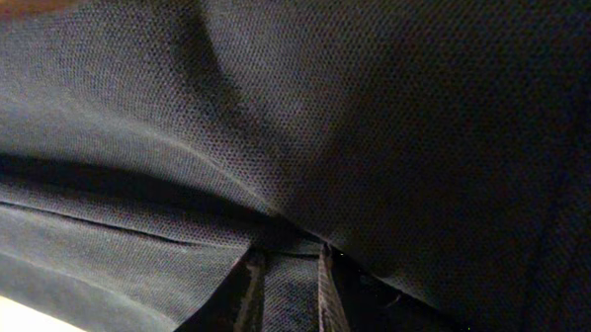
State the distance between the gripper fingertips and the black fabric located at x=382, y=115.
2.1 in.
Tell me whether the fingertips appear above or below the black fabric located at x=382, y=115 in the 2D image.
Below.
